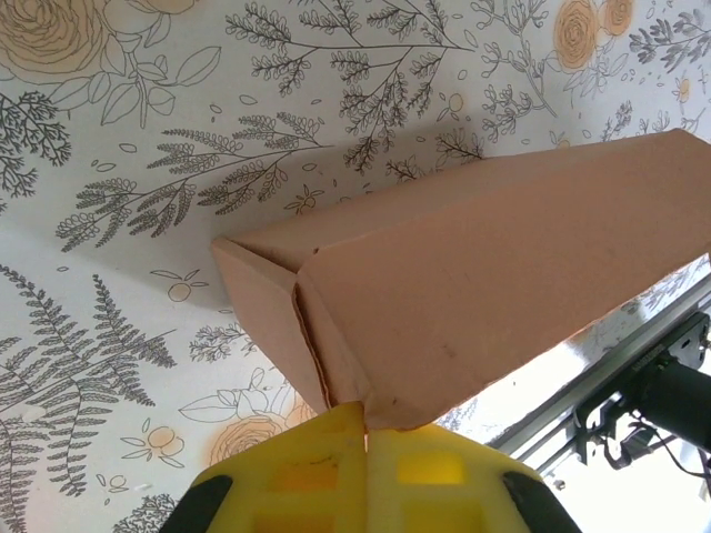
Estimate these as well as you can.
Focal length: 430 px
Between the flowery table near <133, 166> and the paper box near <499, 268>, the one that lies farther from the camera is the flowery table.
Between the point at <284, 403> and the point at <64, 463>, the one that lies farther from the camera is the point at <284, 403>.
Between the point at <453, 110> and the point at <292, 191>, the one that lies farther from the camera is the point at <453, 110>.
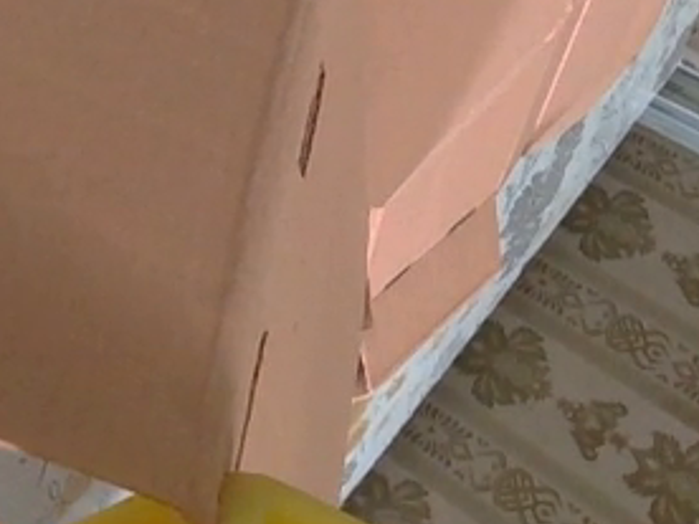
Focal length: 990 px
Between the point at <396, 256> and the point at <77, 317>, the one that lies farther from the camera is the point at <396, 256>.
